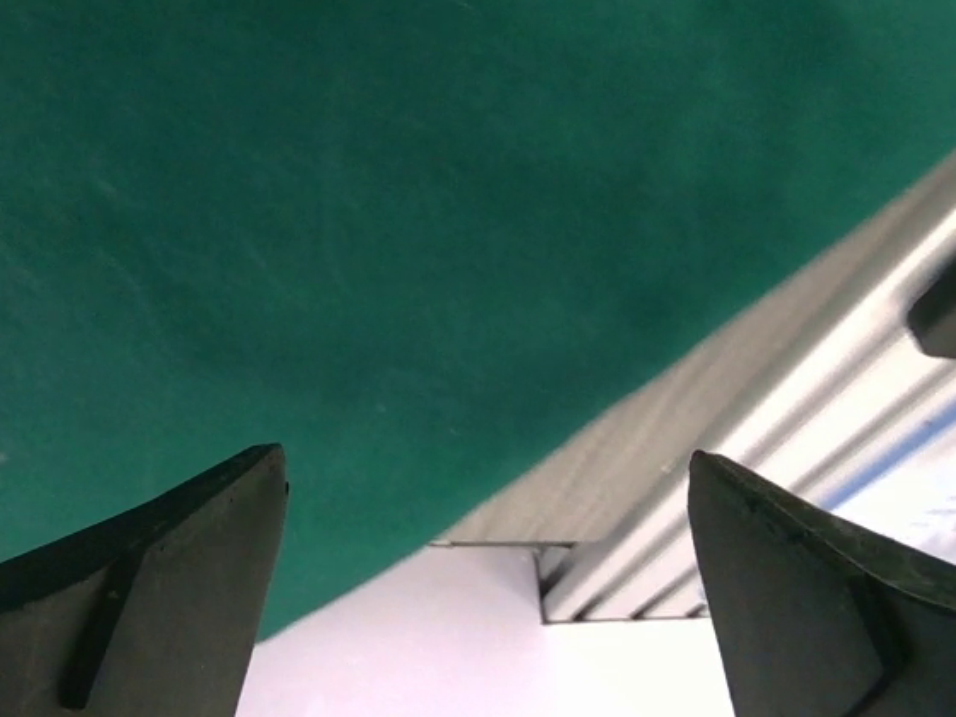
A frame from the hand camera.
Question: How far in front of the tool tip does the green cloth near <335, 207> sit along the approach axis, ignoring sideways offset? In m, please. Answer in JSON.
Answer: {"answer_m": 0.013}

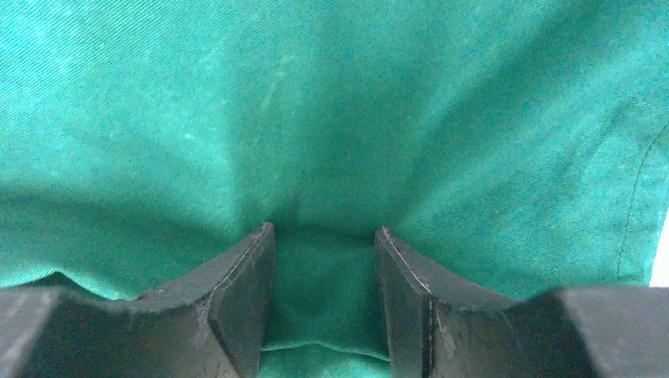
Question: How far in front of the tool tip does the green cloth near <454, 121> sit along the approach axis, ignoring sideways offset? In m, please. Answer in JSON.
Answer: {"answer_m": 0.041}

